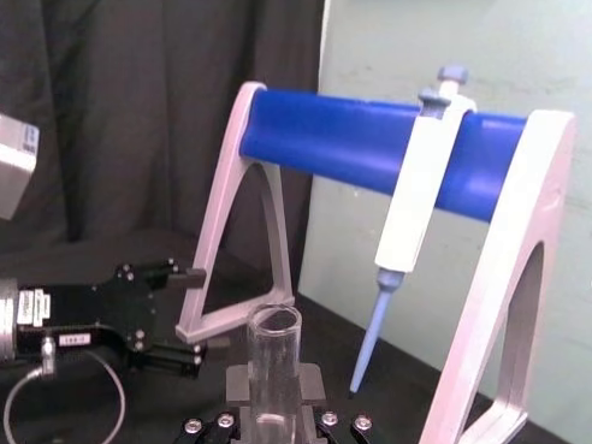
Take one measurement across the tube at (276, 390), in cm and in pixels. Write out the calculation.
Actual size ≈ 1.5 cm
Edges: (250, 390), (300, 390)
Size in the image = 300 − 250 = 50 px
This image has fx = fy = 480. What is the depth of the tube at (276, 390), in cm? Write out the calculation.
Distance from the camera = focal length × actual size ÷ size in the image = 480 × 1.5 ÷ 50 = 14.4 cm
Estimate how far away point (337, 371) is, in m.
0.493
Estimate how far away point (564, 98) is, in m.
0.619
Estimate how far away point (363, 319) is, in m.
0.973
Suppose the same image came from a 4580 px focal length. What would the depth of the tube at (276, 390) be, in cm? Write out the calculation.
Distance from the camera = focal length × actual size ÷ size in the image = 4580 × 1.5 ÷ 50 = 137.4 cm
